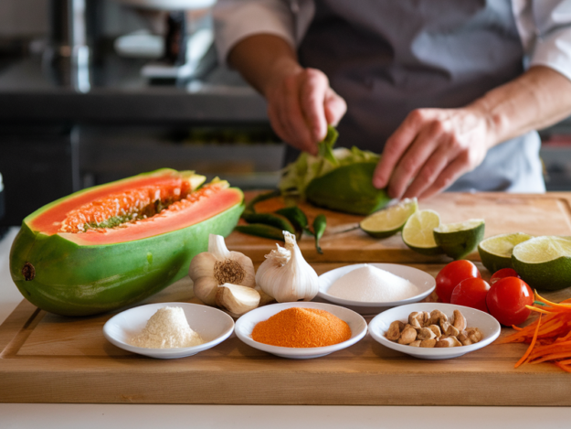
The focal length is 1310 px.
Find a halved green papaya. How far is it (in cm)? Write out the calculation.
Location: (120, 240)
Edges: (13, 281), (241, 193)
Apparent size = √((241 − 13)² + (281 − 193)²) = 244 px
Physical size ≈ 21.6 cm
Depth = focal length × physical size ÷ apparent size = 1310 × 21.6 ÷ 244 = 116.0 cm
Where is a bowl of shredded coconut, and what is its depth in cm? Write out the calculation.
Location: (168, 328)
Edges: (103, 331), (232, 327)
Apparent size = √((232 − 103)² + (331 − 327)²) = 129 px
Physical size ≈ 10.4 cm
Depth = focal length × physical size ÷ apparent size = 1310 × 10.4 ÷ 129 = 105.6 cm
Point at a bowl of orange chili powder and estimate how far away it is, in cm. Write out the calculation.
Location: (301, 328)
Edges: (234, 330), (365, 328)
Apparent size = √((365 − 234)² + (330 − 328)²) = 131 px
Physical size ≈ 10.6 cm
Depth = focal length × physical size ÷ apparent size = 1310 × 10.6 ÷ 131 = 106.0 cm
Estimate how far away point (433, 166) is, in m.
1.392
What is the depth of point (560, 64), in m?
1.489
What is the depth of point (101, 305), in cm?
112.1
